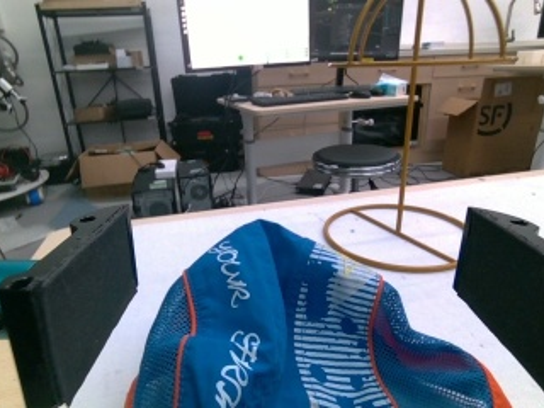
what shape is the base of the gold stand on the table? a round ring with a bar across it
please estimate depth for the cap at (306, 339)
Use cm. Around 21.0 cm
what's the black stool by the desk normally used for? it's for sitting on.
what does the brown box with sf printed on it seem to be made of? cardboard
